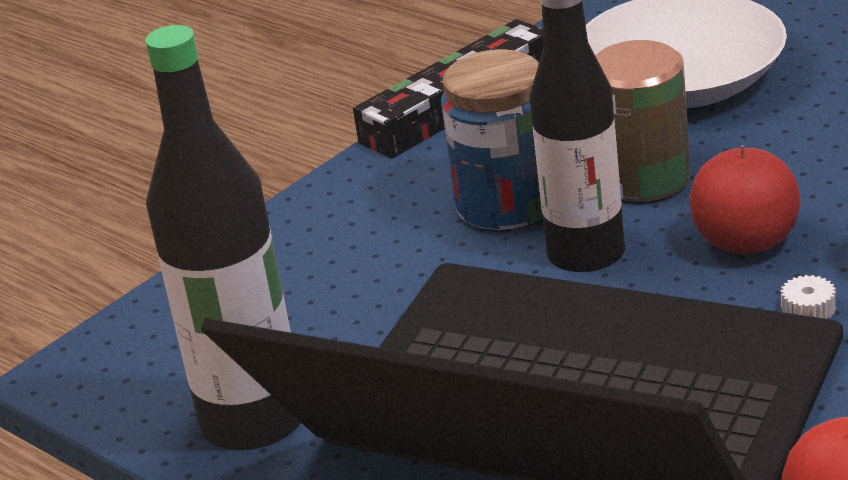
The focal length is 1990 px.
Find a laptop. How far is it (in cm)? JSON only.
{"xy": [552, 417], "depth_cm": 115.3}
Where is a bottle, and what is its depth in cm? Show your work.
Position in the image: (212, 250)
Edges: (157, 250), (268, 224)
Apparent size = √((268 − 157)² + (250 − 224)²) = 114 px
Physical size ≈ 7.4 cm
Distance from the camera = focal length × physical size / apparent size = 1990 × 7.4 / 114 = 129.2 cm
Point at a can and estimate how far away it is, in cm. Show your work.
Position in the image: (648, 118)
Edges: (636, 40), (664, 198)
Apparent size = √((664 − 636)² + (198 − 40)²) = 160 px
Physical size ≈ 12.6 cm
Distance from the camera = focal length × physical size / apparent size = 1990 × 12.6 / 160 = 156.7 cm
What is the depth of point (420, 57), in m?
3.328
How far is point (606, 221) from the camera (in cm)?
147.8
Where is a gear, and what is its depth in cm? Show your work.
Position in the image: (809, 297)
Edges: (781, 291), (835, 299)
Apparent size = √((835 − 781)² + (299 − 291)²) = 55 px
Physical size ≈ 3.8 cm
Distance from the camera = focal length × physical size / apparent size = 1990 × 3.8 / 55 = 137.5 cm
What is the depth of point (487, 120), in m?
1.497
